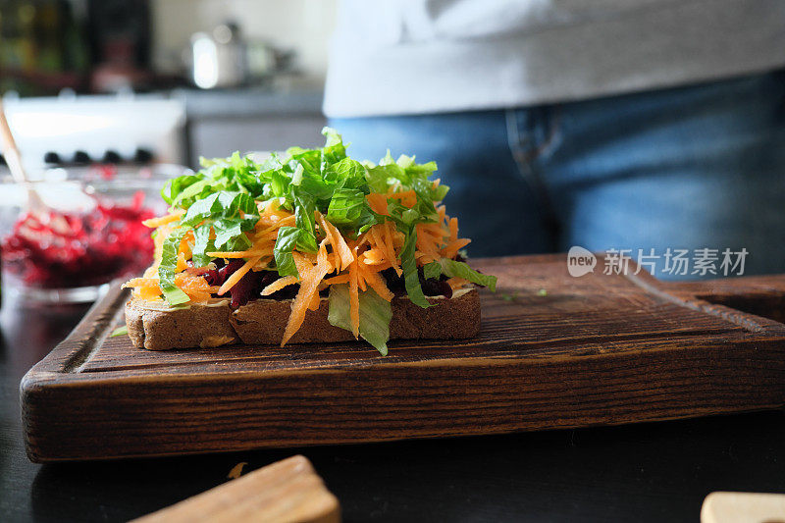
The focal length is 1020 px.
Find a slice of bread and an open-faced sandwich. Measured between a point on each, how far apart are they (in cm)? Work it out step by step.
Slice of bread: pixel (276, 318), depth ≈ 33.3 cm
Open-faced sandwich: pixel (304, 255), depth ≈ 33.0 cm
Gap across the image ≈ 2.2 cm
Depth gap = 33.3 - 33.0 = 0.3 cm
Total distance = √(gap across the image² + depth gap²) = √(2.2² + 0.3²) = 2.2 cm
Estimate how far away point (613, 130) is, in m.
0.459
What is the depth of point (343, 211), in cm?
32.9
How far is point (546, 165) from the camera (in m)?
0.467
